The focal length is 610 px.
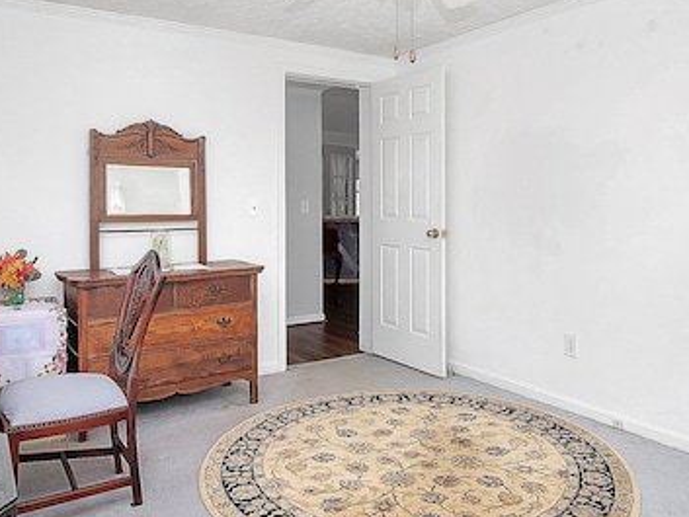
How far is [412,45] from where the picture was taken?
445 centimetres

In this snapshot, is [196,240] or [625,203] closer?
[625,203]

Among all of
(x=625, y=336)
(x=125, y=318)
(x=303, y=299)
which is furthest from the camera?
(x=303, y=299)

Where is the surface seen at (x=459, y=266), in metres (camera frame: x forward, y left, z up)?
(4.39, -0.83, -0.05)

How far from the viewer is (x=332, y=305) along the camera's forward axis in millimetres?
7147

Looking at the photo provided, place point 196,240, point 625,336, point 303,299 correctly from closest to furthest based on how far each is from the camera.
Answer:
1. point 625,336
2. point 196,240
3. point 303,299

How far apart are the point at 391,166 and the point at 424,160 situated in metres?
0.39

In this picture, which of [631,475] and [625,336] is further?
[625,336]

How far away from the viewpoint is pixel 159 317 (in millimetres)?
3505

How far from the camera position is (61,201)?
3615 millimetres

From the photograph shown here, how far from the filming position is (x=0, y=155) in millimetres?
3415

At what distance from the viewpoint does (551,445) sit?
10.3 ft

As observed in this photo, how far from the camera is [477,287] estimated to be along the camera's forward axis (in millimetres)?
4256

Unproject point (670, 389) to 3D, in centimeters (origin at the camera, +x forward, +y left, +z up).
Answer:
(313, -164, -65)

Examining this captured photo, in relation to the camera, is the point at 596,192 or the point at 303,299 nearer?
the point at 596,192

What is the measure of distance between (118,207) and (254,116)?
114cm

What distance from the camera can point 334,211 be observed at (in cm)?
910

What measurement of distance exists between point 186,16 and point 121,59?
1.58 feet

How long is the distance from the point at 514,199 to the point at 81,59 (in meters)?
2.81

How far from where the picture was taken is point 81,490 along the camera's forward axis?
8.16ft

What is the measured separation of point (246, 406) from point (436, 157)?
2051mm

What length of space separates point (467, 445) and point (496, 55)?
2446 millimetres

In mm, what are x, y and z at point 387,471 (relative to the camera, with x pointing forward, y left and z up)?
(2856, -197, -960)
